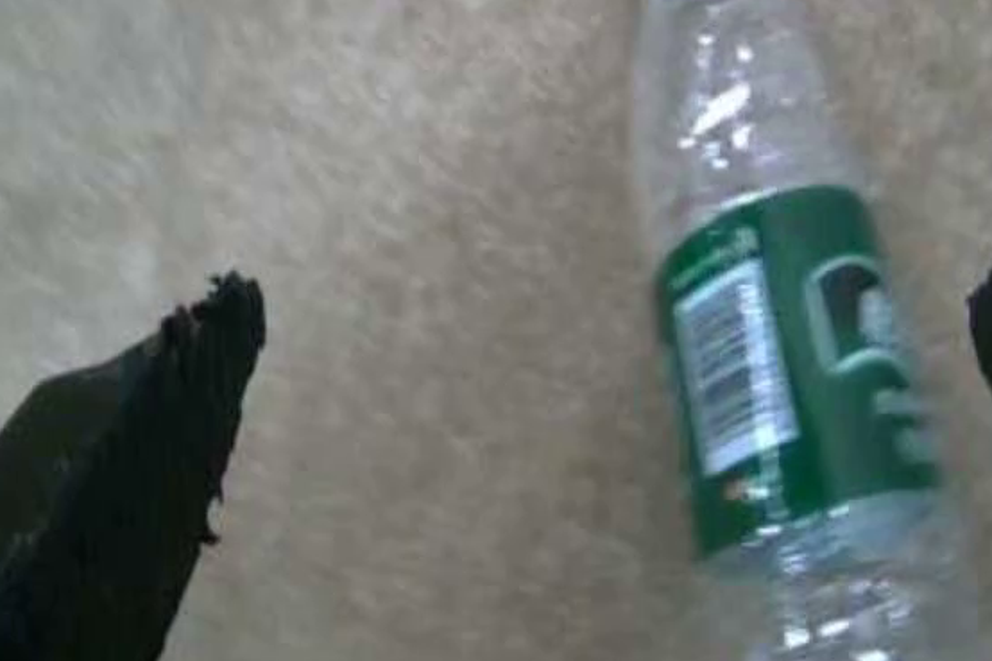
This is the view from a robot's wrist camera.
width of the green label?
A: 3 centimetres
B: 2 centimetres
C: 9 centimetres
D: 5 centimetres
Answer: D
Tell me the distance between the bottle at pixel column 819, row 516 and the green label at pixel column 801, row 414.
A: 3 centimetres
B: 2 centimetres
Answer: B
